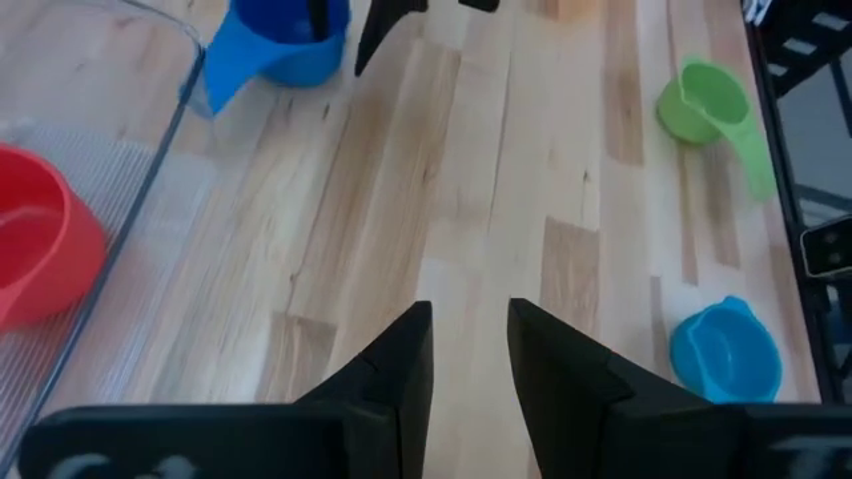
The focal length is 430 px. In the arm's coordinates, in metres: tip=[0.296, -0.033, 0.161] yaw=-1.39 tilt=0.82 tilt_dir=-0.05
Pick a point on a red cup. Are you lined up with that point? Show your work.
Red cup: pixel (67, 254)
Spot straight below the gripper: (381, 394)
Error right in the picture ≈ -0.165 m
Error up in the picture ≈ 0.058 m
Picture right, in the arm's axes = (cos(yaw), sin(yaw)) = (cos(-1.39), sin(-1.39)) = (0.180, -0.984)
Picture up, in the arm's axes = (-sin(yaw), cos(yaw)) = (0.984, 0.180)
Move = error right × picture right + error up × picture up = -0.165 × (0.180, -0.984) + 0.058 × (0.984, 0.180) = (0.027, 0.173) m
Target = tip + move = (0.296, -0.033) + (0.027, 0.173) = (0.323, 0.140) m
Distance to move = √(0.027² + 0.173²) = 0.175 m
Lined up (within 0.02 m)? 0.175 ≥ 0.02, so no
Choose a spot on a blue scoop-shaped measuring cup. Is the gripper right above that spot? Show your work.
Blue scoop-shaped measuring cup: pixel (264, 44)
Spot straight below the gripper: (381, 394)
Error right in the picture ≈ -0.095 m
Error up in the picture ≈ 0.213 m
Picture right, in the arm's axes = (cos(yaw), sin(yaw)) = (cos(-1.39), sin(-1.39)) = (0.180, -0.984)
Picture up, in the arm's axes = (-sin(yaw), cos(yaw)) = (0.984, 0.180)
Move = error right × picture right + error up × picture up = -0.095 × (0.180, -0.984) + 0.213 × (0.984, 0.180) = (0.192, 0.132) m
Target = tip + move = (0.296, -0.033) + (0.192, 0.132) = (0.488, 0.099) m
Distance to move = √(0.192² + 0.132²) = 0.233 m
Lined up (within 0.02 m)? 0.233 ≥ 0.02, so no
